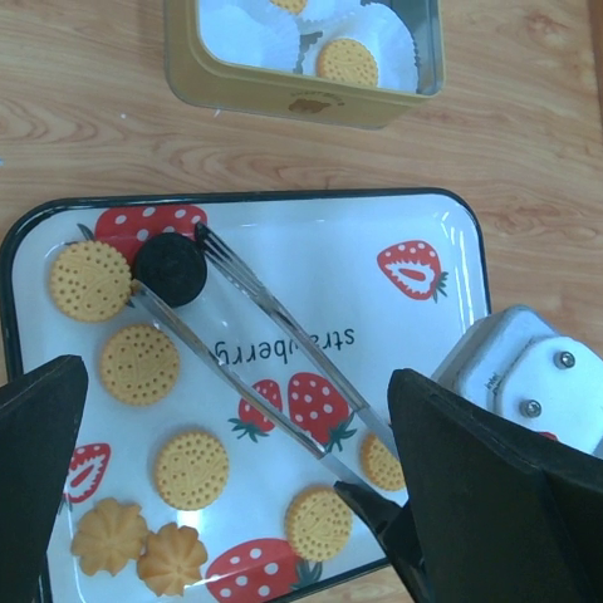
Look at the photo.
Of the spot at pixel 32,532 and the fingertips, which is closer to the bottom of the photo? The spot at pixel 32,532 is closer to the bottom edge than the fingertips.
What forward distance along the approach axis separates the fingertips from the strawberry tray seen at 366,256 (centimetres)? The along-axis distance from the fingertips to the strawberry tray seen at 366,256 works out to 20.6 centimetres.
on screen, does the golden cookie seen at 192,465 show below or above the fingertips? In the camera image, the golden cookie seen at 192,465 is below the fingertips.
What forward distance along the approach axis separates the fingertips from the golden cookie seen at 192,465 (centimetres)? The along-axis distance from the fingertips to the golden cookie seen at 192,465 works out to 5.7 centimetres.
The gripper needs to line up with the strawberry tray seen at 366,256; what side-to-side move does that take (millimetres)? Laterally, the strawberry tray seen at 366,256 lies away from the gripper tips by 92 millimetres to the right.
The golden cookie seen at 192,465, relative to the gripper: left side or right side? Aligning the TCP with the golden cookie seen at 192,465 requires a shift to the left.
